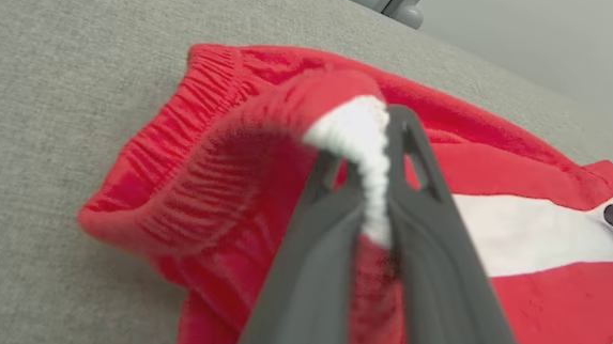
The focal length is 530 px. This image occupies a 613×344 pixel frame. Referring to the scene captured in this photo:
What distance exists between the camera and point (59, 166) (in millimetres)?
179

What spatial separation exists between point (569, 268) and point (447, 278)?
185 millimetres

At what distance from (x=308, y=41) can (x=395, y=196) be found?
0.22 meters

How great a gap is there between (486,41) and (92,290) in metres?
0.66

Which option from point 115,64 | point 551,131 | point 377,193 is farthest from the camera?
point 551,131

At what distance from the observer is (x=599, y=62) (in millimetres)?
724

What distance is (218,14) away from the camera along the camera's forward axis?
0.871ft

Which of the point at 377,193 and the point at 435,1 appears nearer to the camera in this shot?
the point at 377,193

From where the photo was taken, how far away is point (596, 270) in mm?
229

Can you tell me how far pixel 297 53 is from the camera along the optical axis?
209 millimetres

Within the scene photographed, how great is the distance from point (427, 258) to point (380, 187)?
0.044 feet

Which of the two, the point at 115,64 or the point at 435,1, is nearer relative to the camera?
the point at 115,64

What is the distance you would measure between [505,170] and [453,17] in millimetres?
484

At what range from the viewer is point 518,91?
1.213 ft

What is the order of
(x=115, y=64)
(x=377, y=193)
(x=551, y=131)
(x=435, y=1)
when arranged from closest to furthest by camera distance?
1. (x=377, y=193)
2. (x=115, y=64)
3. (x=551, y=131)
4. (x=435, y=1)

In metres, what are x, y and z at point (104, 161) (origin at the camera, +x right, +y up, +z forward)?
(-0.066, 0.004, 0.187)

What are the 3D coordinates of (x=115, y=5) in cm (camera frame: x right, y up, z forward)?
(-8.3, 7.3, 23.5)

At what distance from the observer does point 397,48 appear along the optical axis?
324mm

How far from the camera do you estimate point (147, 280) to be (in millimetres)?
170

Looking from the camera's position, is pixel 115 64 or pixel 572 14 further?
pixel 572 14

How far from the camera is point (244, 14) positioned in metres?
0.28

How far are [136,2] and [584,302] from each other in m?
0.23

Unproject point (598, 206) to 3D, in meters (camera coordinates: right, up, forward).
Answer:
(0.156, -0.020, 0.270)
